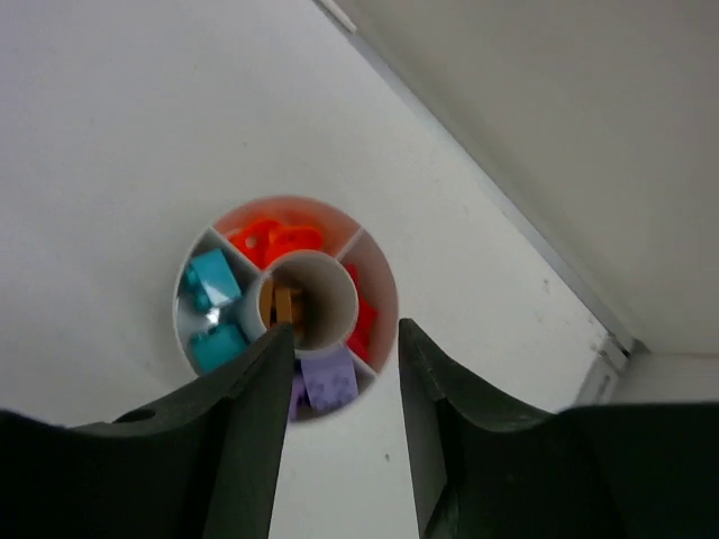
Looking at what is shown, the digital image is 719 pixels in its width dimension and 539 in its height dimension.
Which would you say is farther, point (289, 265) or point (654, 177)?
point (654, 177)

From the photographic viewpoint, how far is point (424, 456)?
0.084 metres

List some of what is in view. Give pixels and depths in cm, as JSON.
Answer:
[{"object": "brown brick", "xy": [288, 301], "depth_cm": 28.5}, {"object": "orange bricks", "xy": [275, 239], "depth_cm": 30.3}, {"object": "round white dish", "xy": [179, 305], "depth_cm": 26.0}]

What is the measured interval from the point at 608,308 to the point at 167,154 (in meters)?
0.518

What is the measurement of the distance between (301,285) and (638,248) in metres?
0.373

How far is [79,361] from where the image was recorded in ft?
1.010

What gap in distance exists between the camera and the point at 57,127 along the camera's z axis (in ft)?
1.062

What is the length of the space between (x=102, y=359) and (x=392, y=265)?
250 millimetres

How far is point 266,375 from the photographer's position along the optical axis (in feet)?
0.339

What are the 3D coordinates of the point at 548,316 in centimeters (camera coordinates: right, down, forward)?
(21.0, 4.9, 49.8)

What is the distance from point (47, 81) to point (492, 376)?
46.1 centimetres

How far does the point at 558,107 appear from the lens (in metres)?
0.405

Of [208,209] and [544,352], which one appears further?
[544,352]

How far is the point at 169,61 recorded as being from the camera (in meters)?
0.365

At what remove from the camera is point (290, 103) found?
40.5 cm

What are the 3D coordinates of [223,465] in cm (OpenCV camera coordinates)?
(-2.2, 3.1, 7.1)

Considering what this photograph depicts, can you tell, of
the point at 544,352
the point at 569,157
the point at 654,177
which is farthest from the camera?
the point at 544,352

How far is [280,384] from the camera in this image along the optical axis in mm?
119
